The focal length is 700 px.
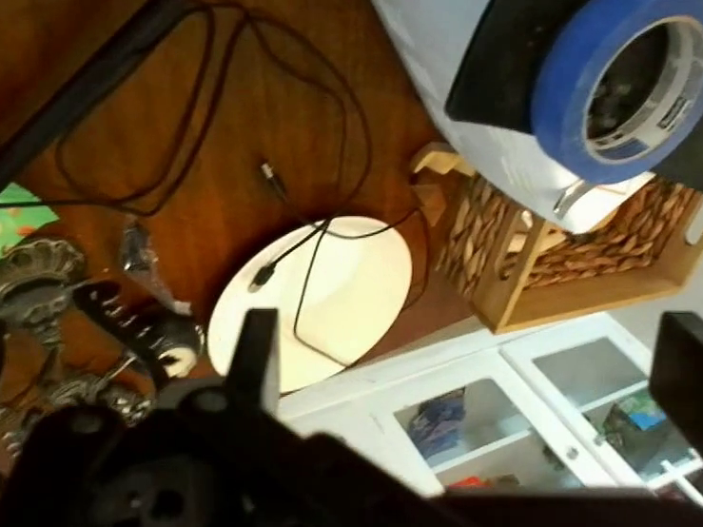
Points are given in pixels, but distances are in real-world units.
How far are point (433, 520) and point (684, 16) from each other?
1.103ft

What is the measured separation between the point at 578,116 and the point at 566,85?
1.8cm

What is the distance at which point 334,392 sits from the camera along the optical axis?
6.187 feet

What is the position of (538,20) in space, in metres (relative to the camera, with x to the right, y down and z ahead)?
(0.089, -0.115, 0.333)

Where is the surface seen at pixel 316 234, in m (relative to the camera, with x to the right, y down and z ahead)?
(-0.031, -0.026, 0.617)

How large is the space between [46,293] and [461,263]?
15.71 inches

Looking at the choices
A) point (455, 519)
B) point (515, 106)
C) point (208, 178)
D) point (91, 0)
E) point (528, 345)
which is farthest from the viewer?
point (528, 345)

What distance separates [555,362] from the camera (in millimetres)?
2226

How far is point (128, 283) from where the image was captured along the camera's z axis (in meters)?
0.582

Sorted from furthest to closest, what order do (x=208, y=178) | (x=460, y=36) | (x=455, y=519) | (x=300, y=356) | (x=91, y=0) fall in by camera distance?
(x=300, y=356), (x=208, y=178), (x=91, y=0), (x=460, y=36), (x=455, y=519)

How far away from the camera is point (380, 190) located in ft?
2.161

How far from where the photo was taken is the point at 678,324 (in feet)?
0.495

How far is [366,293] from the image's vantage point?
2.312ft

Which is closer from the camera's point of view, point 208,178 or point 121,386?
point 208,178

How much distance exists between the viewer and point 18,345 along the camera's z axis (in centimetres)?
56.3

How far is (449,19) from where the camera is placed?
0.383 m

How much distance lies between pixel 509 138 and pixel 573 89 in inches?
4.79

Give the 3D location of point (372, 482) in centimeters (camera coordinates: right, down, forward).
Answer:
(0.3, 2.8, 8.9)

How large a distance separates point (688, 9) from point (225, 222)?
0.380m

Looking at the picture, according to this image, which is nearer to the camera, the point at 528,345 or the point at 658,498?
the point at 658,498

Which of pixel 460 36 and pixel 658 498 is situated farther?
pixel 460 36

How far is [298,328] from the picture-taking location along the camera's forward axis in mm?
695

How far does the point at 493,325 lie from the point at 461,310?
0.165 m
